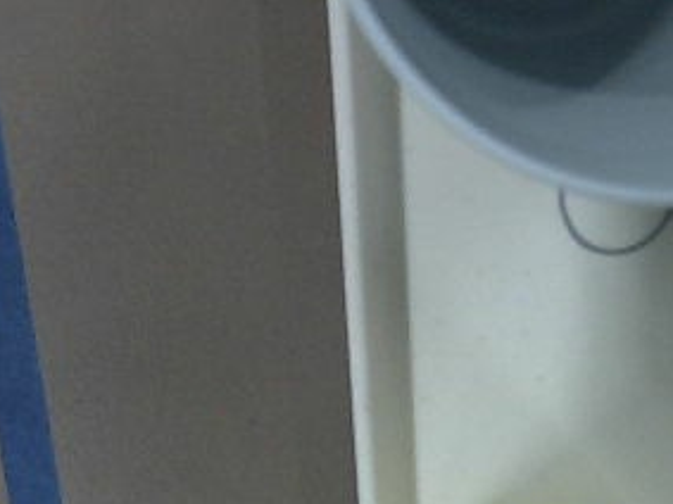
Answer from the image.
estimated 3D distance, pixel (631, 127) to pixel (27, 27):
10 cm.
point-to-point distance pixel (258, 300)–pixel (63, 490):
5 cm.
pixel (53, 169) depth from viewpoint:
19 cm.
